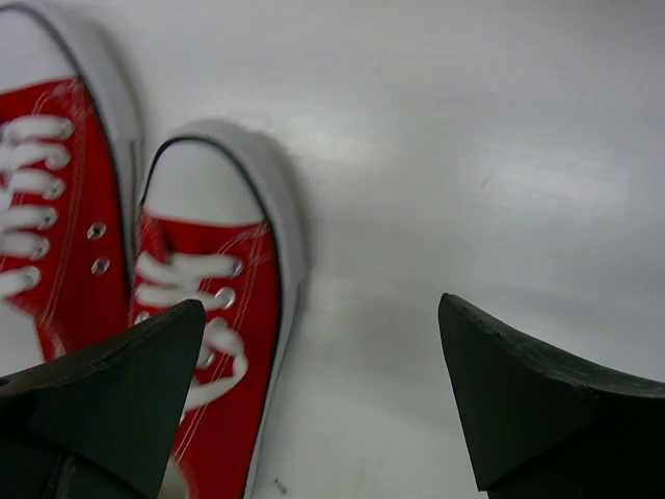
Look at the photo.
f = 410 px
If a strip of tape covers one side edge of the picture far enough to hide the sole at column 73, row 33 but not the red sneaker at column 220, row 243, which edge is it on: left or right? Left
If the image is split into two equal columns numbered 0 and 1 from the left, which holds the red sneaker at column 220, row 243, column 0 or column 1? Column 0
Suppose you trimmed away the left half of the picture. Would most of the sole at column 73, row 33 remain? No
